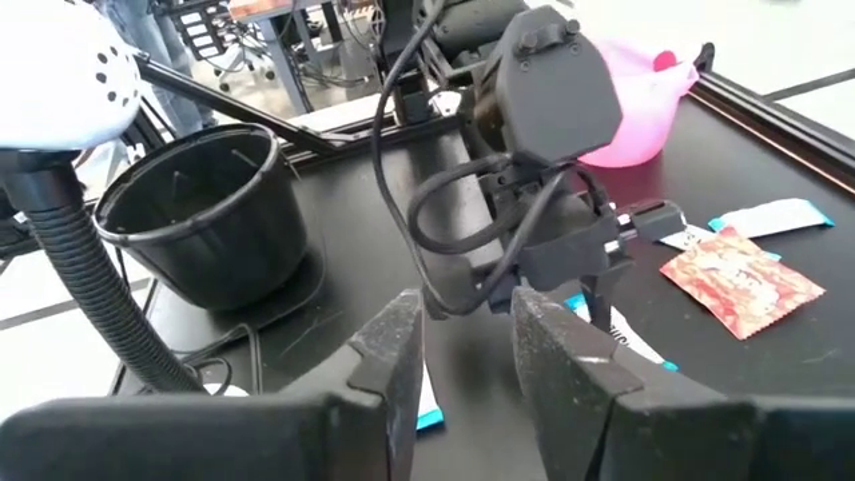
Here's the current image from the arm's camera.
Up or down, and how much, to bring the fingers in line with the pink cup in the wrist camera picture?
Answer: 5.2 cm up
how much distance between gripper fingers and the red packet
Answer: 34.0 cm
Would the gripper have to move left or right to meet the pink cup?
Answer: Right
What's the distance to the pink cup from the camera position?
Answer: 41.1 cm
